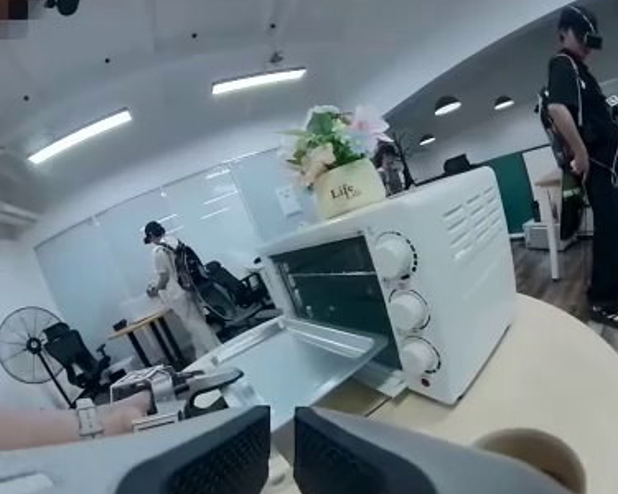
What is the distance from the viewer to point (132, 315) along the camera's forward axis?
252.7 centimetres

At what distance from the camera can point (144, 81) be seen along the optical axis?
2669mm

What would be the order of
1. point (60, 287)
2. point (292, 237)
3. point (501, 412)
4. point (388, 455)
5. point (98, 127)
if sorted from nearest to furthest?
point (388, 455) < point (501, 412) < point (292, 237) < point (98, 127) < point (60, 287)

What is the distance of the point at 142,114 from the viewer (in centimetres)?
313.6

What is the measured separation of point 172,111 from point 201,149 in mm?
776

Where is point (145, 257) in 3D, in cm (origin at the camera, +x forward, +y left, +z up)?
(326.2, 242.3, -10.1)

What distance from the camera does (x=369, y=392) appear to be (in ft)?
1.153

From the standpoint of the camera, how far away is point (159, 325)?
278.8cm

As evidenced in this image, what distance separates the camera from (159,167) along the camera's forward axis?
347.3 centimetres

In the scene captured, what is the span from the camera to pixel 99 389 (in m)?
2.224

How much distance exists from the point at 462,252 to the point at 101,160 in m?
4.571

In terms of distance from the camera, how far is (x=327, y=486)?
0.222 feet

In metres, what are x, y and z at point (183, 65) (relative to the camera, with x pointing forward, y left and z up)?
(2.799, 1.594, 2.525)

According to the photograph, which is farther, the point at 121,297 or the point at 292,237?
the point at 121,297

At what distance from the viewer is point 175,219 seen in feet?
11.506

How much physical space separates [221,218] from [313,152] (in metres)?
3.671

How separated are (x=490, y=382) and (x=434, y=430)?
111 mm

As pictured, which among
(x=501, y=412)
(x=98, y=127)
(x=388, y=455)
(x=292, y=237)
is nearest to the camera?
(x=388, y=455)

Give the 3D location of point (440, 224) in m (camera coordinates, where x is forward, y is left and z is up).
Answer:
(0.244, -0.134, 0.025)

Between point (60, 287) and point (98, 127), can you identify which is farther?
point (60, 287)

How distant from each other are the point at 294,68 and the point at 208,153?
1848 mm

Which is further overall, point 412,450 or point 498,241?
point 498,241

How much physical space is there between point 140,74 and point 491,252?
3.995 meters
